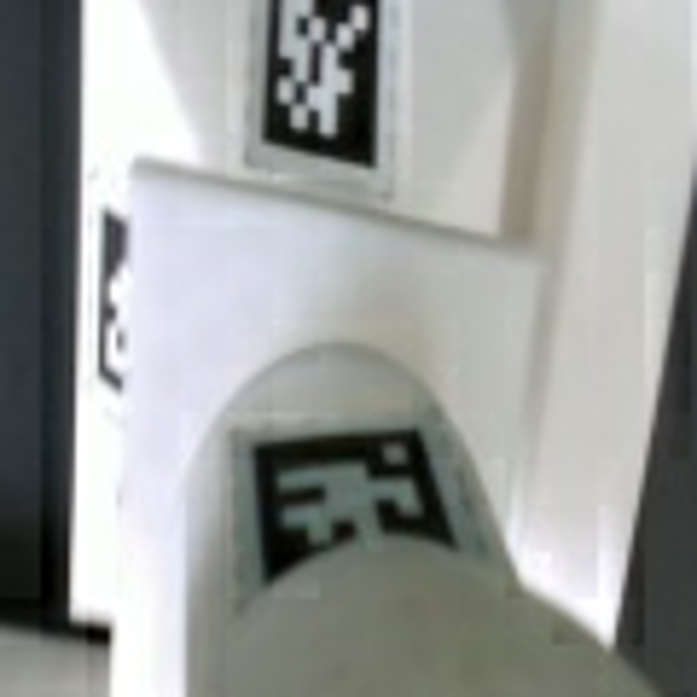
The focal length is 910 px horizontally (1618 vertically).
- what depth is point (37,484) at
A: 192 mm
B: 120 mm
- A
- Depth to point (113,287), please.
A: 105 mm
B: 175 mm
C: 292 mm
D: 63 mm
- B
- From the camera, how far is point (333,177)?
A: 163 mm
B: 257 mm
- A
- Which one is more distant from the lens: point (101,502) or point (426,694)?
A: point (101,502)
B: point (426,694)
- A
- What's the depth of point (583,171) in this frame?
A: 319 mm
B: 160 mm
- B
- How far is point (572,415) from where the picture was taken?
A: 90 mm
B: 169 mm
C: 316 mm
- B
